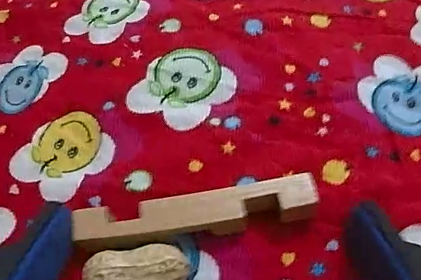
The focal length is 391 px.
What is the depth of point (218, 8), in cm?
17.5
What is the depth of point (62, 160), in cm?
13.6
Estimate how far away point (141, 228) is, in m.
0.11
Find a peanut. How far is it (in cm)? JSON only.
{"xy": [135, 278], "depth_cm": 10.0}
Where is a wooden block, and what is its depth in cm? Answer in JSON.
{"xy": [201, 210], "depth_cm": 11.3}
